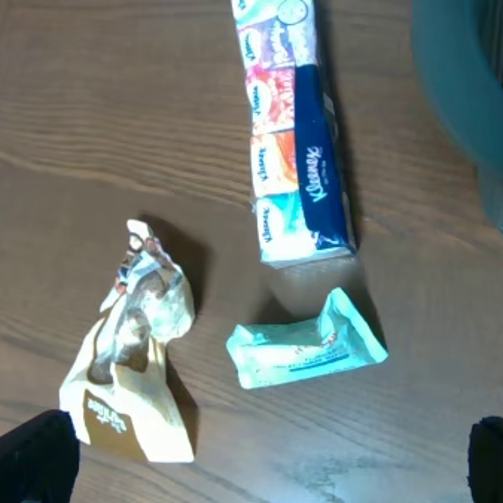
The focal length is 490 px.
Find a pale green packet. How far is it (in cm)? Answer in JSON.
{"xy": [320, 347], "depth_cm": 37.1}
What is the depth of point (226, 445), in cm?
43.7
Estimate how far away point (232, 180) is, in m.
0.473
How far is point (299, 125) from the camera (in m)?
0.392
